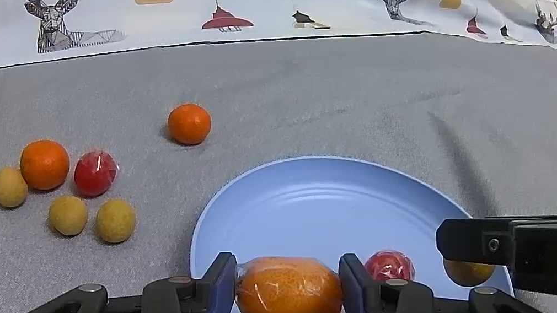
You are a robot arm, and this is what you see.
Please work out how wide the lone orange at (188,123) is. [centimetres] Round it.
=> 4 centimetres
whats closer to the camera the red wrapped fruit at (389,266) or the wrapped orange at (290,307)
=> the wrapped orange
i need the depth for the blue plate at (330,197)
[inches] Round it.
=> 12 inches
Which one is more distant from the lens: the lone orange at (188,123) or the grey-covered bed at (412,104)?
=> the grey-covered bed
